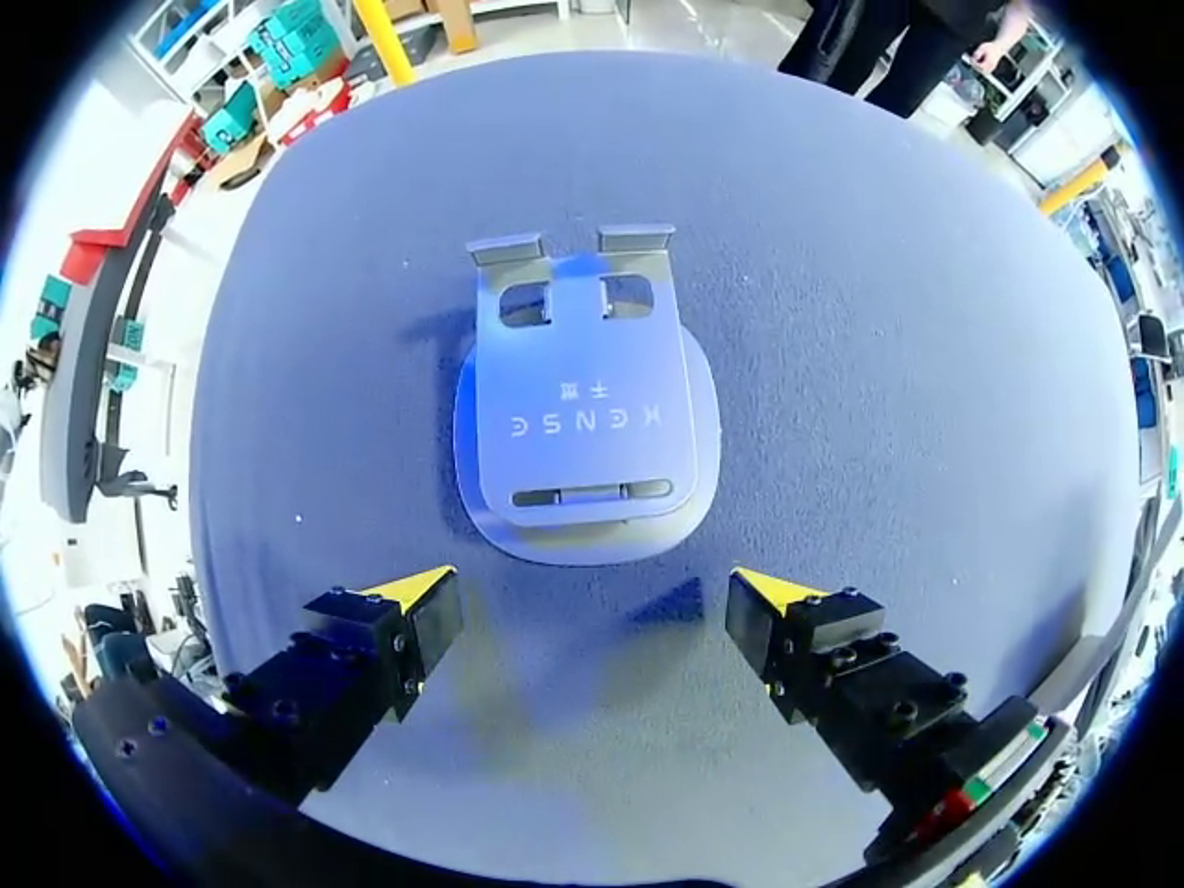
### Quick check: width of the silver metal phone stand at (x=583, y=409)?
Approx. 3.3 inches

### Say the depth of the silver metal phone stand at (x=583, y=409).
Approx. 4.0 inches

